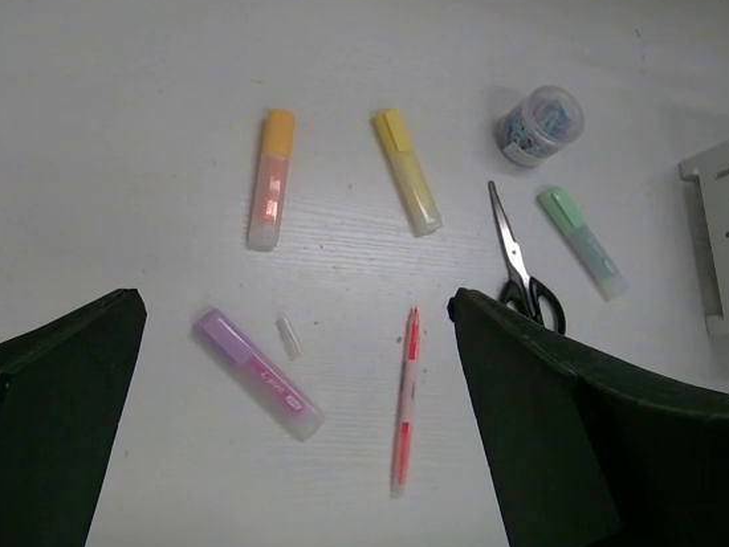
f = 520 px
Prompt: Once the picture is rotated 180 degrees, which would have the smaller top-origin y pixel value, the purple highlighter at pixel (297, 413) or the scissors?
Response: The purple highlighter.

Prompt: To back off from the green highlighter at pixel (557, 201), should the gripper head right or left in the camera's view?
Response: Left.

Prompt: If something struck the scissors on its right as seen in the photo, would the scissors move toward the edge or the middle of the frame?
Response: The middle.

Prompt: If air were blown at the scissors from the photo's middle outward, which way would the scissors be pushed, left or right?
Response: Right.

Prompt: If a marble started at the green highlighter at pixel (557, 201) and rolled straight toward the left edge of the photo, would it cross the photo's centre line?
Response: Yes.

